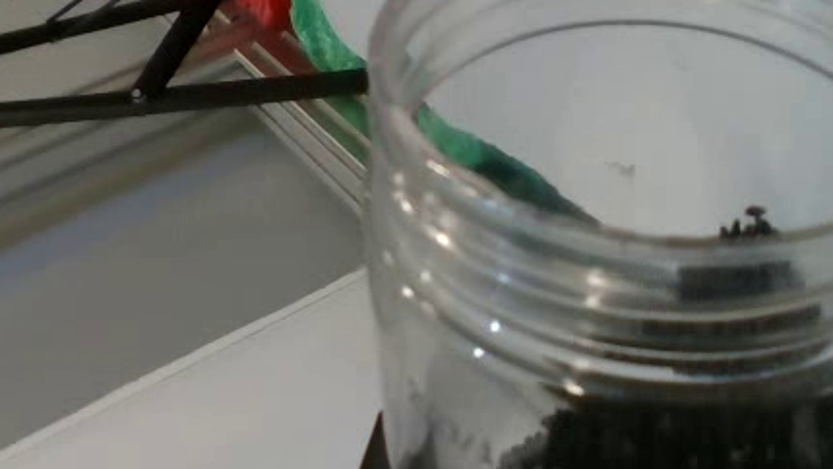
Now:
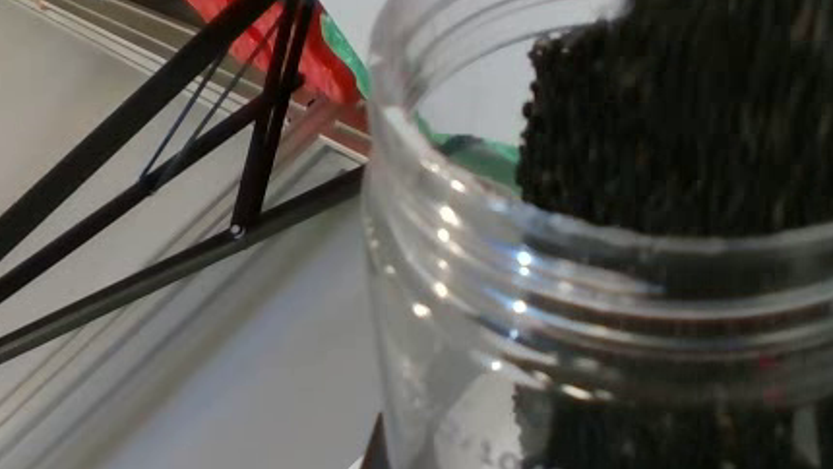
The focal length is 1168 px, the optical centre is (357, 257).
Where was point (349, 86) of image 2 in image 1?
[282, 12]
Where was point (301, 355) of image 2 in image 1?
[148, 248]
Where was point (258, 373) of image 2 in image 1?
[100, 252]
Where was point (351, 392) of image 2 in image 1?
[188, 297]
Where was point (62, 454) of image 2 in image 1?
out of view
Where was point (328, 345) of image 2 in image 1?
[178, 248]
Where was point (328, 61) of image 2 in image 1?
out of view
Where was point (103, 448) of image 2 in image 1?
out of view
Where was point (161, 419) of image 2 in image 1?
out of view
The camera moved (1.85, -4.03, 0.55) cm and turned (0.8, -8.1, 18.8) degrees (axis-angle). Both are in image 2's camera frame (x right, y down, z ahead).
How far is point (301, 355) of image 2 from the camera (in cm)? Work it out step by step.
Same point in image 1: (148, 248)
Lens distortion: small
With the camera's turn undone = (148, 248) rotated by (-0.8, 8.1, -18.8) degrees = (323, 304)
Disparity in y = 304 - 355 = -51 px
Pixels from centre = 304 - 257 = 47 px
Depth = (focal length * move down - pixels from centre * move ahead) / disparity = (1168 * (-4.03) - 47 * 0.55) / (-51) = (-4707.04 - 25.85) / (-51) = -4732.89 / (-51) = 92.8 cm
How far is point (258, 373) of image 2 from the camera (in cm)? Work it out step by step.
Same point in image 1: (100, 252)
Lens distortion: small
With the camera's turn undone = (100, 252) rotated by (-0.8, 8.1, -18.8) degrees = (280, 323)
Disparity in y = 323 - 373 = -50 px
Pixels from centre = 323 - 257 = 66 px
Depth = (focal length * move down - pixels from centre * move ahead) / disparity = (1168 * (-4.03) - 66 * 0.55) / (-50) = (-4707.04 - 36.3) / (-50) = -4743.34 / (-50) = 94.9 cm
